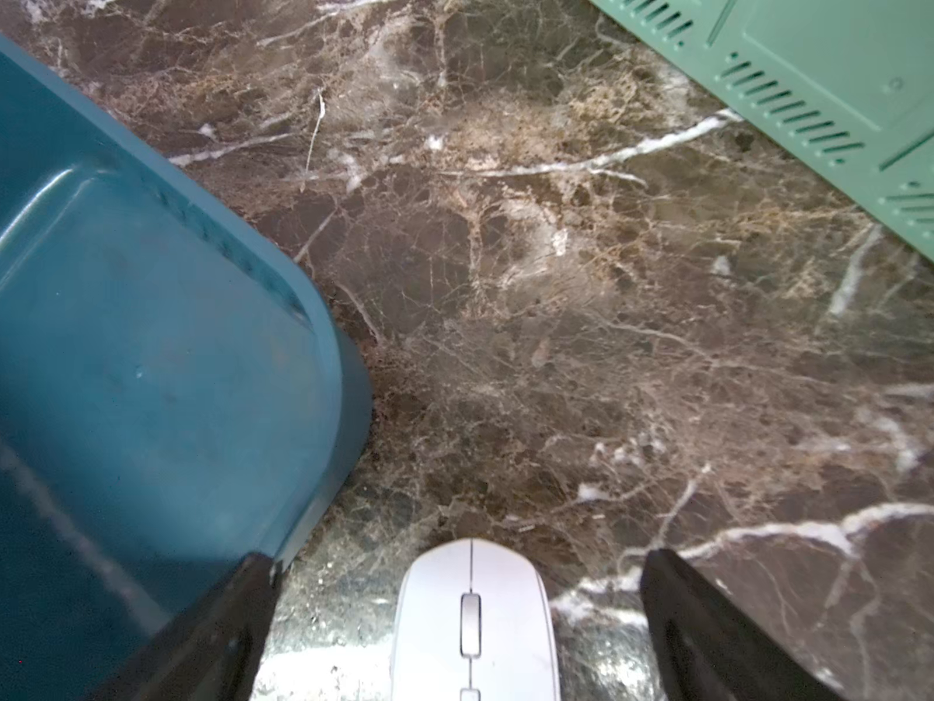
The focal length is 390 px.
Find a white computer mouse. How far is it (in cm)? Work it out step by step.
Location: (475, 636)
Opposite edges: (396, 620), (550, 620)
Size in pixels = 550 - 396 = 154 px
Physical size ~ 5.4 cm
Depth = focal length * physical size / size in pixels = 390 * 5.4 / 154 = 13.7 cm
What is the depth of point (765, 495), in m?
0.15
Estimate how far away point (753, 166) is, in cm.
17.3
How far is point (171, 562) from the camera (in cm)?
17.2
